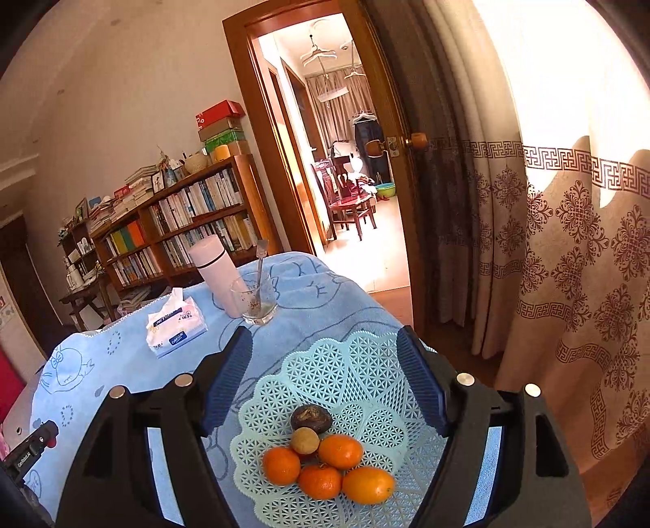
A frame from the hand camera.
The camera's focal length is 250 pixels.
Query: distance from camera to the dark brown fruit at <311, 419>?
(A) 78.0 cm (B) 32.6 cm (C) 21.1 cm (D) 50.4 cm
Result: (C)
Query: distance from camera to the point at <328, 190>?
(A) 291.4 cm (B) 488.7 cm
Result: (A)
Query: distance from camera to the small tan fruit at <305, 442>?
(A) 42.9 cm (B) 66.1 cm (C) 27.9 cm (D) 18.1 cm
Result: (D)
